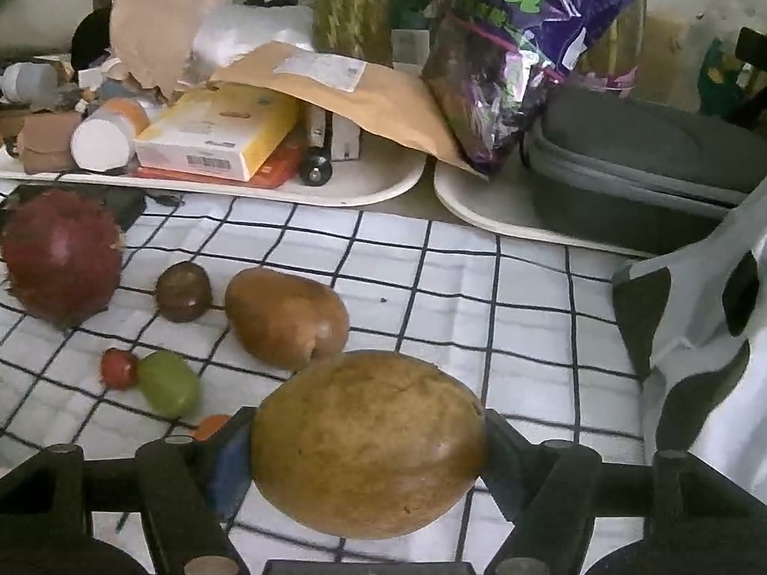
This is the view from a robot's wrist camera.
[request] Imagine looking back at the camera from the far side of the scene. Would the large brown oval fruit at (369, 445) be on your left or right compared to the green fruit at (169, 384)?
[reply] left
[request] If a pointer landed on the large brown oval fruit at (369, 445) when it was meant for the green fruit at (169, 384), which direction would correct it, right or left?
[reply] left
[request] Suppose a radar at the camera lens pinged once. Would the echo off the large brown oval fruit at (369, 445) arrive after the echo off the green fruit at (169, 384)?
[reply] no
